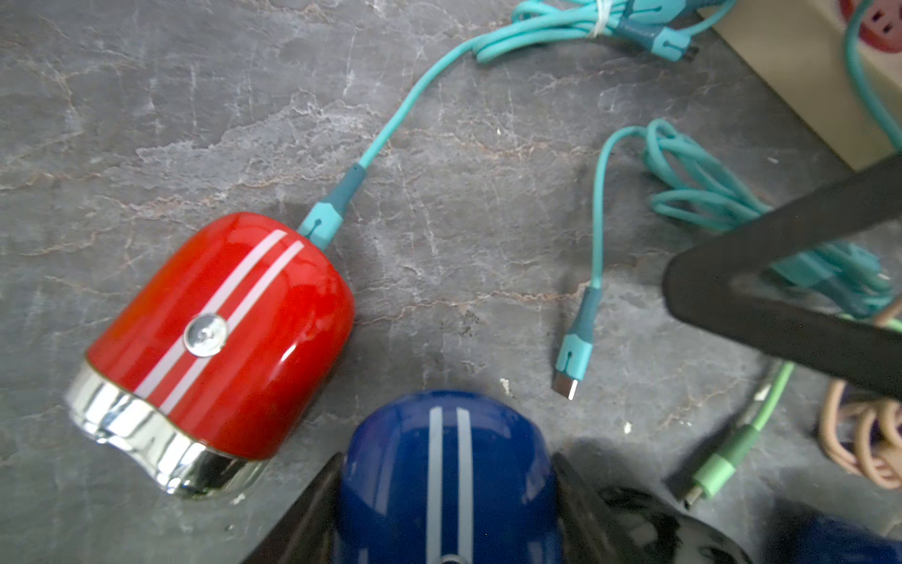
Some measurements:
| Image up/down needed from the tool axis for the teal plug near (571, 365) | up |
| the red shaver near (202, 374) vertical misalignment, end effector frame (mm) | 33 up |
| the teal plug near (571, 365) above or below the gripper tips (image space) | above |
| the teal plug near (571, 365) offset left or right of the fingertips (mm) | 45 right |
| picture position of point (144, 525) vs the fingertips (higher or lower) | lower |
